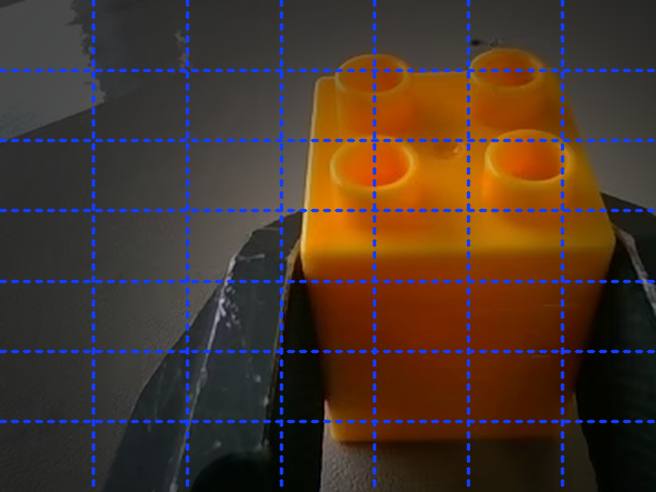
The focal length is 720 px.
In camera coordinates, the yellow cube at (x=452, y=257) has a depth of three inches.
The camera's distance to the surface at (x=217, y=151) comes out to five inches.
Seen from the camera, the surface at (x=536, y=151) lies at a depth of three inches.
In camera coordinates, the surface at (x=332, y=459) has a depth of four inches.
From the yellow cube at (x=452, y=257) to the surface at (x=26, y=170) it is four inches.
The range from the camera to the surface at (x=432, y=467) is four inches.
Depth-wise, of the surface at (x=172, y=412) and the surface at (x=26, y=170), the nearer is the surface at (x=172, y=412).
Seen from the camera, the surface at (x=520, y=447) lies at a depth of three inches.
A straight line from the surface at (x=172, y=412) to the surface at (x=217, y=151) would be three inches long.
